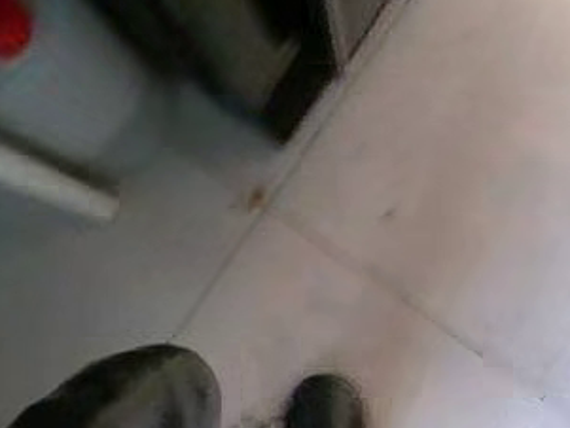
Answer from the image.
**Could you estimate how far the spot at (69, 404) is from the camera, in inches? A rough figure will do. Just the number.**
3

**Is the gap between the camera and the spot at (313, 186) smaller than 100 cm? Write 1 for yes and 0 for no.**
1

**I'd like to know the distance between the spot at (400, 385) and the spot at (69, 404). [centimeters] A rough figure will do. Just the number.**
55

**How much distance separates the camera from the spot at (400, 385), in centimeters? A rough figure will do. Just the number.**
60

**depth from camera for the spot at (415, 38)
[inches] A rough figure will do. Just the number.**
25

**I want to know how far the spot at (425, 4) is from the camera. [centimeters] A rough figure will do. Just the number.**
63

